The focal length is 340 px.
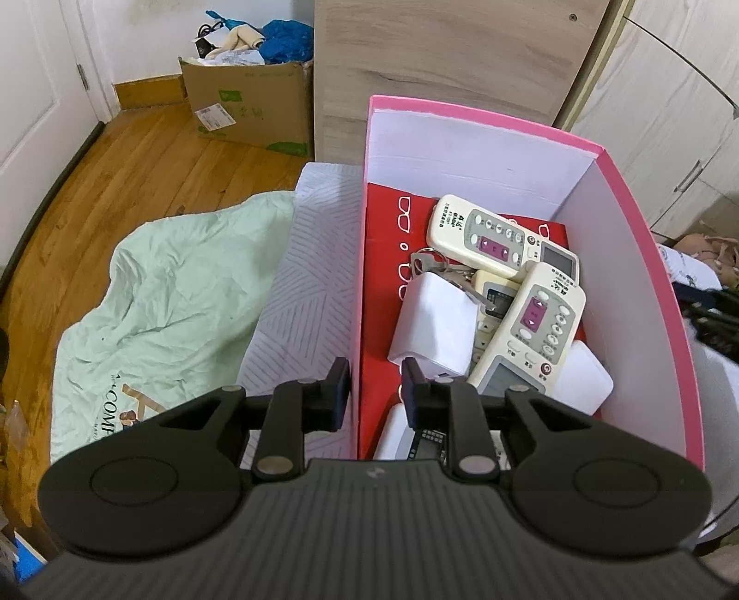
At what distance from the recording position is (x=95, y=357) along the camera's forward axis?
475 millimetres

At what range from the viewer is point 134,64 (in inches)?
30.55

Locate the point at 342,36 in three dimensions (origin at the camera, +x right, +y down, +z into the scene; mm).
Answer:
(-50, -408, 456)

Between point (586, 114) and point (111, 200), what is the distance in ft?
3.631

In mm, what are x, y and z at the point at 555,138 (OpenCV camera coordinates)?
(147, -119, 233)

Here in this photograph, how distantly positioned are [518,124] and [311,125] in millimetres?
601

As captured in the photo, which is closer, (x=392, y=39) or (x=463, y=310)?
(x=463, y=310)

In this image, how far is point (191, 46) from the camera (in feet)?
2.174

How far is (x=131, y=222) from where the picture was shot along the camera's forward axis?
2.233 ft

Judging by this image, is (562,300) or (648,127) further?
(648,127)

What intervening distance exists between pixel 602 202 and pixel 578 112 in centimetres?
37.2

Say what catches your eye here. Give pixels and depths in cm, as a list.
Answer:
- mint green cloth (160,286): 56.6 cm
- open pink box (643,296): 19.2 cm
- white charger (434,324): 20.3 cm
- cardboard box (250,106): 68.4 cm

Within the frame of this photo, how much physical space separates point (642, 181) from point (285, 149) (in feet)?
2.773

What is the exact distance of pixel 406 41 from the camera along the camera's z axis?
1.488 feet

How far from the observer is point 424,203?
0.913 feet

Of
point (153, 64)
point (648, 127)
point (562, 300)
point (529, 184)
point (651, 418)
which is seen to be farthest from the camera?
point (153, 64)

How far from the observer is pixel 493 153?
25.4 cm

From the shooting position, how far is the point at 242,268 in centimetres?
62.6
